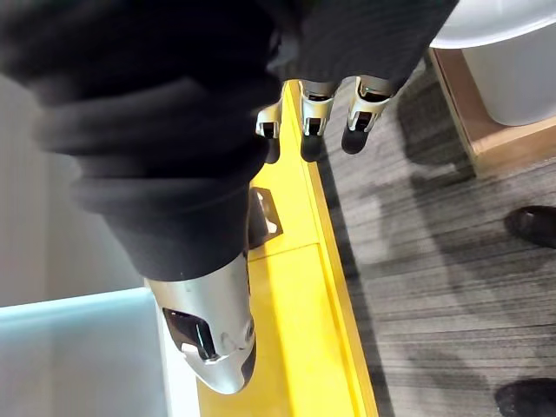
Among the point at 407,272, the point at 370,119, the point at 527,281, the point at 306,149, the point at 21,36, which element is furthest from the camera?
the point at 407,272

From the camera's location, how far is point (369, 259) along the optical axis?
0.662 metres

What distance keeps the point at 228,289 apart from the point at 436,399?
2.314 feet

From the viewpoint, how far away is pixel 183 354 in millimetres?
65

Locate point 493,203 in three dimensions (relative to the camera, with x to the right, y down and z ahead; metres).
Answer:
(0.440, -0.028, 0.522)

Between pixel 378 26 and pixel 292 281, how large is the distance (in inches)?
19.93

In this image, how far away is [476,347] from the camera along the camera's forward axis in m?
0.519

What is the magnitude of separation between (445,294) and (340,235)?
0.263m

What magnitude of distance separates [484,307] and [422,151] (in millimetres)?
349

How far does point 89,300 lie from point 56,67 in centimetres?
105.1

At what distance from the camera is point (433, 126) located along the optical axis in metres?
0.598

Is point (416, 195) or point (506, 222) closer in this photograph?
point (506, 222)

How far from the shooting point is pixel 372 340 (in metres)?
0.642

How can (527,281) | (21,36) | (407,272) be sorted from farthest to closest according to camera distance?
(407,272)
(527,281)
(21,36)

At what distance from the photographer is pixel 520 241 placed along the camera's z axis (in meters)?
0.493

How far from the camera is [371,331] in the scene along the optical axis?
646 mm

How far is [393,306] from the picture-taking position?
61.9cm

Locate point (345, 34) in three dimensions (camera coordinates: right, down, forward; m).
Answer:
(0.018, -0.044, 0.063)

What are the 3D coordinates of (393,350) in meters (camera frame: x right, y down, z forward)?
(0.283, 0.306, 0.610)

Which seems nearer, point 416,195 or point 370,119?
point 370,119

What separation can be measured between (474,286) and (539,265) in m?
0.108

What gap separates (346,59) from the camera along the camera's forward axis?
0.235 ft

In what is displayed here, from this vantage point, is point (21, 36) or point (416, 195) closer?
point (21, 36)
